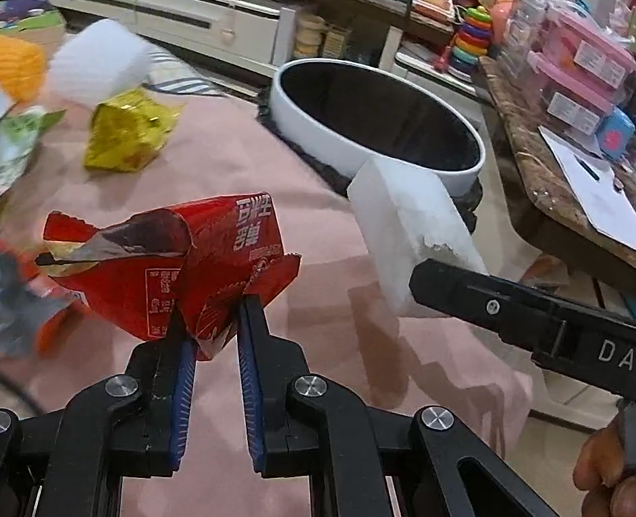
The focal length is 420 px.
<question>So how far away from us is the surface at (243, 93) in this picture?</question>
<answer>1364 mm</answer>
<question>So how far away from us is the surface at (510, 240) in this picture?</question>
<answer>626 mm</answer>
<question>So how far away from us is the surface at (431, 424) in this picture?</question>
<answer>76 mm</answer>
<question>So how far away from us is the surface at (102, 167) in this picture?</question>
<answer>227 mm</answer>
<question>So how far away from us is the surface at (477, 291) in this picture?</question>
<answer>144 mm</answer>
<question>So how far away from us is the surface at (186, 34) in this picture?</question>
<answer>1316 mm</answer>
